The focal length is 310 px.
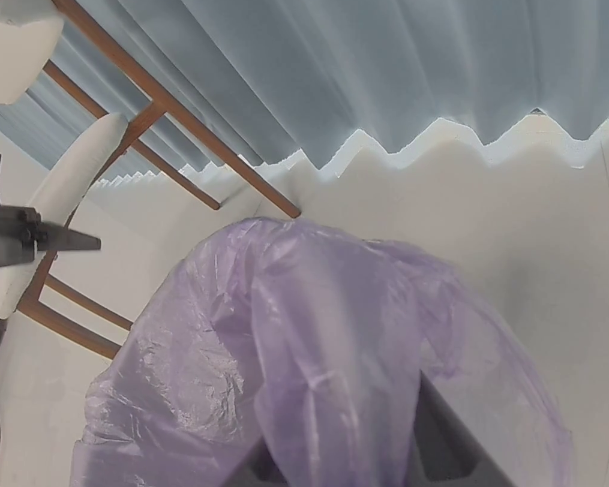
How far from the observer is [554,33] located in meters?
0.28

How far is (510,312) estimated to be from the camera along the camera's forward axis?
14.47 inches

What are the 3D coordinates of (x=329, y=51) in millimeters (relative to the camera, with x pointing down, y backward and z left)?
(-330, -473, -34)

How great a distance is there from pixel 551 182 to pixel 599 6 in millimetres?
279

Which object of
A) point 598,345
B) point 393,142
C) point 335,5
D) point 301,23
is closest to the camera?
point 598,345

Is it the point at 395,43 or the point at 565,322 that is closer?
the point at 565,322

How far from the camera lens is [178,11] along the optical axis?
49.3 cm

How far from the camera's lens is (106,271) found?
119.6 cm

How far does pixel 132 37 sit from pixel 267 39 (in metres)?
0.34

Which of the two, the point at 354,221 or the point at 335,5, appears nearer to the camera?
the point at 335,5

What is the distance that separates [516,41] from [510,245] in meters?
0.31

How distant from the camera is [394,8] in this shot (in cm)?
39.3

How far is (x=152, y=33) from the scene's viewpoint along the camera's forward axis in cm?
55.0

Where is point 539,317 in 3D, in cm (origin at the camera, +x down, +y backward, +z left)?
(10.9, -33.8, -30.5)

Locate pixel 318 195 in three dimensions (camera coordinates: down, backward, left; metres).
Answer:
(-0.114, -0.733, -0.033)

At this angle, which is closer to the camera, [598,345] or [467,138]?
[598,345]

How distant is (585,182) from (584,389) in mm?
311

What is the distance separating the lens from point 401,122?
55.8 centimetres

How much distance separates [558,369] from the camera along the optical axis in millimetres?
295

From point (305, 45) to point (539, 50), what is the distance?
1.357ft

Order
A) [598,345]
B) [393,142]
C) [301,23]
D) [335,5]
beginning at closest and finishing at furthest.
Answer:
[598,345], [335,5], [301,23], [393,142]

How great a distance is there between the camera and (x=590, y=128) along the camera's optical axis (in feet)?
1.12

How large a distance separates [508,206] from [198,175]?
3.341ft
